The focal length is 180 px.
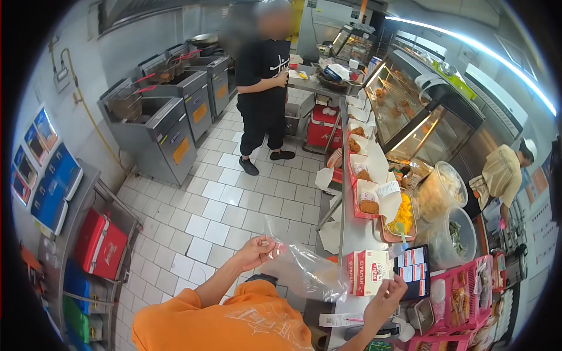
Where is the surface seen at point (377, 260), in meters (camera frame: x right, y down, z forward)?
(0.320, 0.285, 0.546)

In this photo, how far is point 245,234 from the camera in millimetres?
1518

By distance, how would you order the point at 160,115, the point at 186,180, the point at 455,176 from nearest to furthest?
the point at 455,176
the point at 160,115
the point at 186,180

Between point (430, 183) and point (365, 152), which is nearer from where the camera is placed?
point (430, 183)

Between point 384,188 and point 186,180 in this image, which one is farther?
point 186,180

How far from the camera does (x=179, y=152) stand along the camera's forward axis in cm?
135.7

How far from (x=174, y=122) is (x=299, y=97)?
2370 millimetres

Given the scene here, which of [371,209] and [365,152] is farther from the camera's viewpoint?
[365,152]

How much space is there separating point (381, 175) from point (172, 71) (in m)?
2.102

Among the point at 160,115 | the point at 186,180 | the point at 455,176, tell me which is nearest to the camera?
the point at 455,176

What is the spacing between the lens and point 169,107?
3.520 ft

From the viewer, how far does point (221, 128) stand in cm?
225.0

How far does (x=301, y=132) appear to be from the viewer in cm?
206.6

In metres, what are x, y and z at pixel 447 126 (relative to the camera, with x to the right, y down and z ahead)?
(0.915, -0.311, 0.691)

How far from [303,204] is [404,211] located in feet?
3.540

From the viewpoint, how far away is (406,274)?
0.598 metres

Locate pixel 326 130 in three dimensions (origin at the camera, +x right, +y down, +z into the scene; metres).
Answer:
(0.404, -0.527, 1.817)

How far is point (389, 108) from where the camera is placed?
45.44 inches

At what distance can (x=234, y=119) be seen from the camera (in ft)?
7.865

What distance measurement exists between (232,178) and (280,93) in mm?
1004

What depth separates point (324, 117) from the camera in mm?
1768

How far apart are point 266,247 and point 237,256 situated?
0.083 metres

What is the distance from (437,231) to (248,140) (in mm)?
1507
